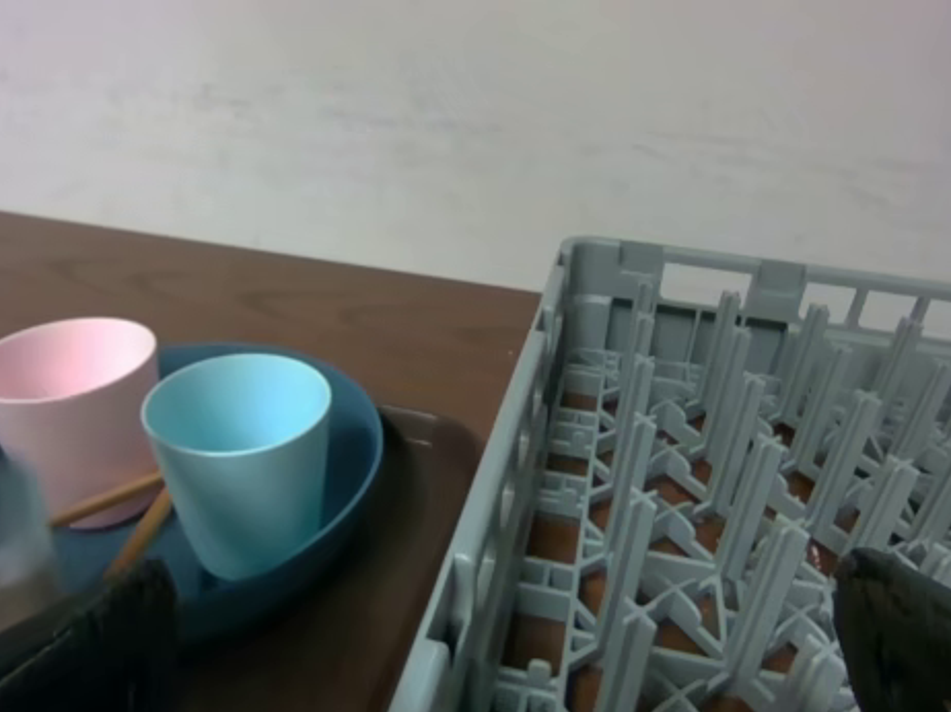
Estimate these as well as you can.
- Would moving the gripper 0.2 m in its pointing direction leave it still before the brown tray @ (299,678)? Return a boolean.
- false
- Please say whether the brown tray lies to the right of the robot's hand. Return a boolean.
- false
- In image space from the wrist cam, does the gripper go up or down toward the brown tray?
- down
